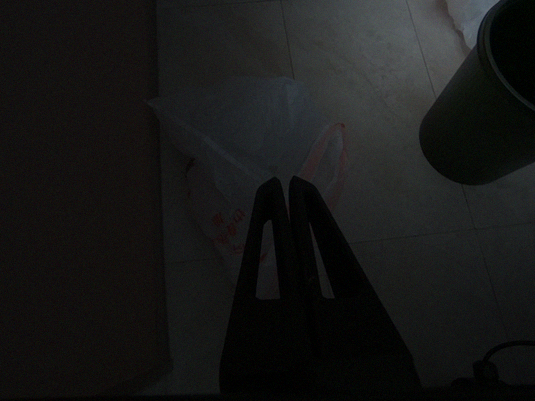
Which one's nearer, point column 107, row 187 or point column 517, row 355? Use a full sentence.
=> Weighing point column 107, row 187 against point column 517, row 355 for camera distance, the nearer is point column 107, row 187.
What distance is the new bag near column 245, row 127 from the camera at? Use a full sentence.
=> The estimated depth of the new bag near column 245, row 127 from the camera is 575 mm.
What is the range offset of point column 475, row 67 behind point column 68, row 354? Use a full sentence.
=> The additional distance from the camera to point column 475, row 67, beyond point column 68, row 354, is 184 mm.
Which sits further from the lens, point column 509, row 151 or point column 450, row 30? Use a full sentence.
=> Of point column 450, row 30 and point column 509, row 151, the one sitting further away is point column 450, row 30.
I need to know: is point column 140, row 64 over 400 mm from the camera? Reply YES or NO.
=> YES
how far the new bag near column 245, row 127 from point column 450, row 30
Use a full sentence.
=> As the crow flies, the new bag near column 245, row 127 to point column 450, row 30 is 652 mm.
